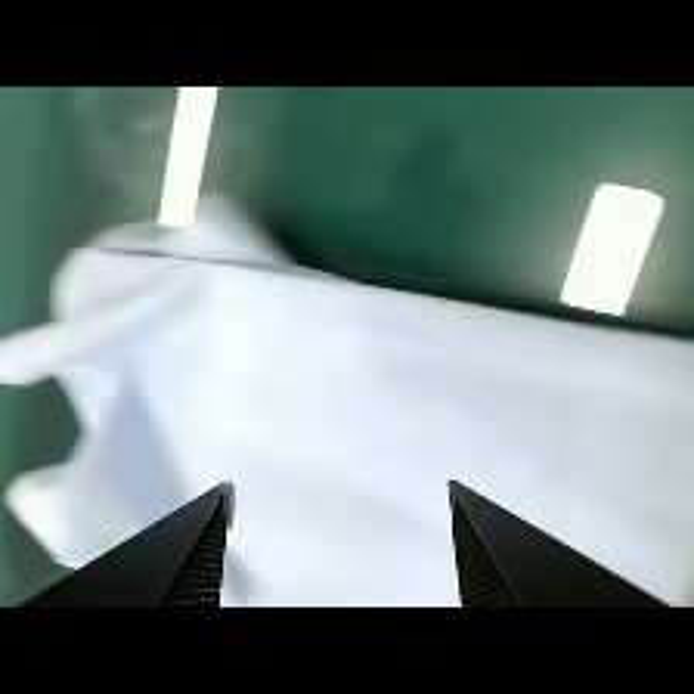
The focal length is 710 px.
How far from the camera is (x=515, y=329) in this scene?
26.5 cm

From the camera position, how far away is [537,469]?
272 millimetres

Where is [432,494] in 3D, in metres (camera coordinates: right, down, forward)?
(0.056, 0.046, 0.302)

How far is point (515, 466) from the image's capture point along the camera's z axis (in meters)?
0.277

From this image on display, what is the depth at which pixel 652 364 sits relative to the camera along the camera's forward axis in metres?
0.240

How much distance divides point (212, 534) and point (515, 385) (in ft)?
0.523

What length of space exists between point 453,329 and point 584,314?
0.159 feet

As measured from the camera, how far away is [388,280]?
0.299 metres

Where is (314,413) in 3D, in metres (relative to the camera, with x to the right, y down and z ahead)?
(0.006, 0.013, 0.326)

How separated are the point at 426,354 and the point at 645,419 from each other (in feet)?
0.277

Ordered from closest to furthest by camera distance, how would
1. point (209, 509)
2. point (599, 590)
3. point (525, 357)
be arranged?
point (599, 590)
point (209, 509)
point (525, 357)

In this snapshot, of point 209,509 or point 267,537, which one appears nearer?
point 209,509

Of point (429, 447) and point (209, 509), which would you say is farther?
point (429, 447)

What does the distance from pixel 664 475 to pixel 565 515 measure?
0.128ft

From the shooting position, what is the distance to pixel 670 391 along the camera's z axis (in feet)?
0.782

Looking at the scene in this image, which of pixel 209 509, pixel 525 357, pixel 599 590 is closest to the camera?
pixel 599 590

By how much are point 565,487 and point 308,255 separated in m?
0.147

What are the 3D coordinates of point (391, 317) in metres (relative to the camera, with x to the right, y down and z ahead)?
(0.037, -0.028, 0.293)

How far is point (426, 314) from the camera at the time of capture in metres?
0.285

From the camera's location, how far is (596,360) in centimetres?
25.0

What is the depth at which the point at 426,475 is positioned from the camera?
0.302 metres

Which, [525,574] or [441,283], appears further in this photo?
[441,283]

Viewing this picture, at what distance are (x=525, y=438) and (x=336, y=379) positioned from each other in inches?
3.35
